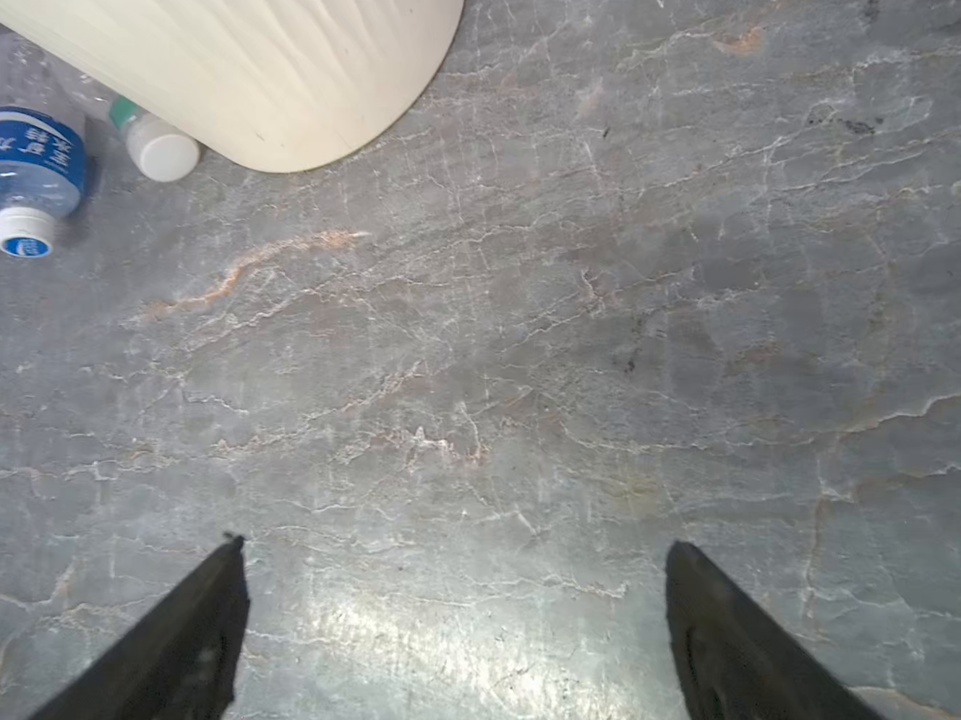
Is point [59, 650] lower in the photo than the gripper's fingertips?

yes

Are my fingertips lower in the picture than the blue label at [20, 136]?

yes

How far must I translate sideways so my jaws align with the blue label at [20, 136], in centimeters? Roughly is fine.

29 centimeters to the left

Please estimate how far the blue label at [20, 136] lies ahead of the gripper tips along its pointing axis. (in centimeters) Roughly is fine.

29 centimeters

